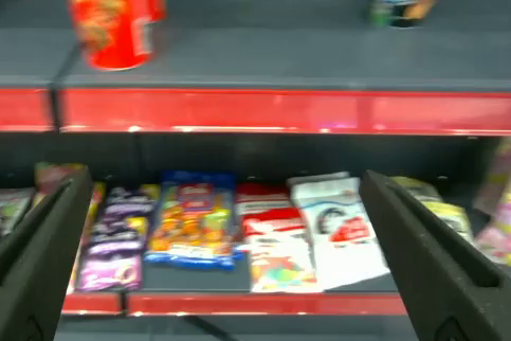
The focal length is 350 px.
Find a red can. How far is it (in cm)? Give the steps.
Pixel: (112, 20)
Endpoints: (80, 34), (148, 34)
Size in the image = 148 - 80 = 68 px
Physical size: about 6.5 cm
Distance = focal length * physical size / size in the image = 350 * 6.5 / 68 = 33.5 cm
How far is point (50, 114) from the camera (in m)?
0.33
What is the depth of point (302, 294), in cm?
62.9
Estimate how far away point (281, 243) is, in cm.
65.8
